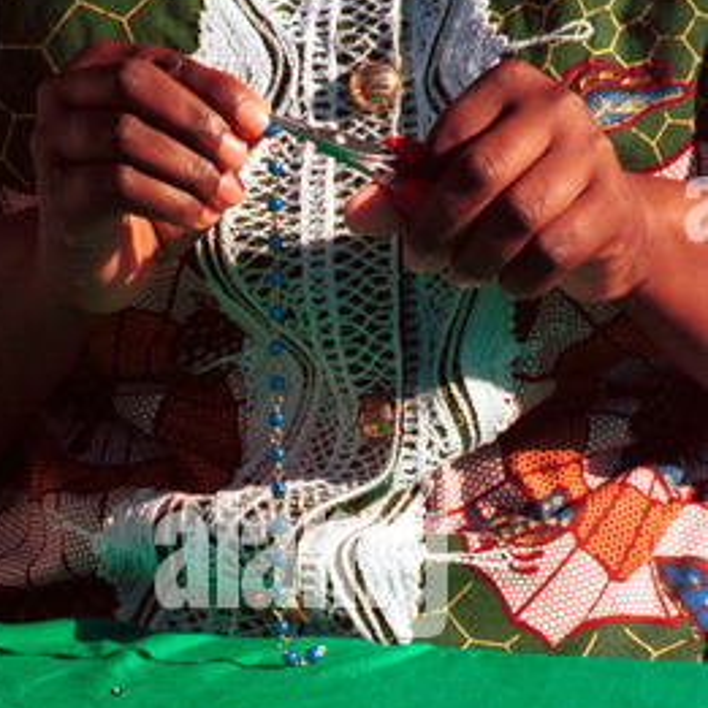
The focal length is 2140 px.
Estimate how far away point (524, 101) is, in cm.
62.2
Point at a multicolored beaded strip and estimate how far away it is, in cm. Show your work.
Location: (278, 435)
Opposite edges: (272, 126), (288, 663)
Size in the image = sqrt((288 - 272)**2 + (663 - 126)**2) = 537 px
True size ~ 18.0 cm
Depth = focal length * true size / size in the image = 2140 * 18.0 / 537 = 71.7 cm
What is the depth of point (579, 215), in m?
0.636
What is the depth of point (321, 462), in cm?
74.4
